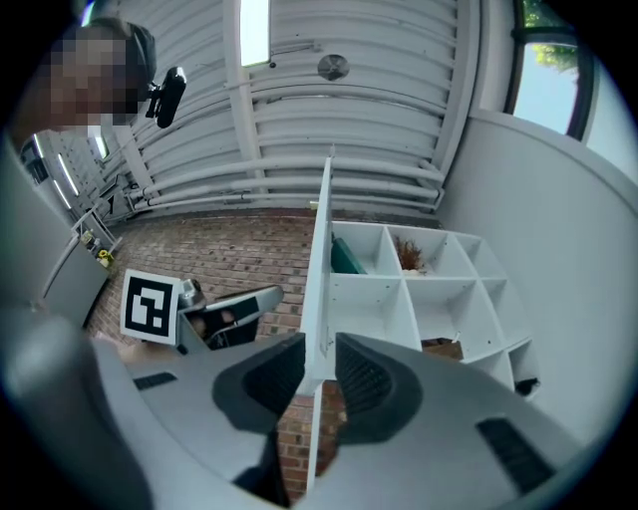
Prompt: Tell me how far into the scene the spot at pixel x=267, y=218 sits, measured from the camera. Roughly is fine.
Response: Close to 1.3 m.

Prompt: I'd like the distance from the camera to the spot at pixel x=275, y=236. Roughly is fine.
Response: About 1.1 m from the camera.

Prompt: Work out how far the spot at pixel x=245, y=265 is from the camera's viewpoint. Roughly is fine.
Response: Roughly 0.9 m from the viewpoint.

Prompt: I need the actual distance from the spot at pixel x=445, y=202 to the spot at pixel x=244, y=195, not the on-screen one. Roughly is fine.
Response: ~2.0 m

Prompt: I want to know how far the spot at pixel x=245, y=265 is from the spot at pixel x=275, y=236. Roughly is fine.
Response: Somewhere around 0.3 m.

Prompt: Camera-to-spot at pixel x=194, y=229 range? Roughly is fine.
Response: The spot at pixel x=194, y=229 sits about 1.2 m away.

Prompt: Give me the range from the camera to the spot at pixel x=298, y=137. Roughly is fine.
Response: 1.2 m from the camera.

